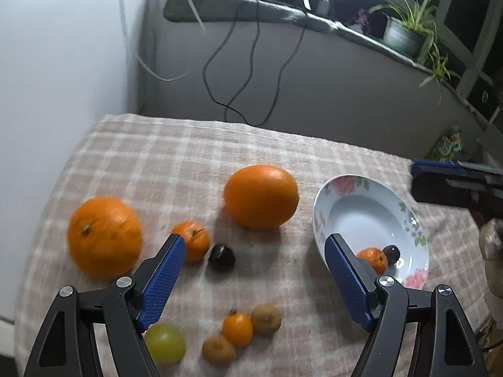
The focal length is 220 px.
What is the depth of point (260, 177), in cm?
20.1
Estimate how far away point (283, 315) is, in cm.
17.0
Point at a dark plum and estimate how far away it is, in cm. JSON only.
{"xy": [222, 257], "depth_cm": 18.6}
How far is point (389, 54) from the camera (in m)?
0.49
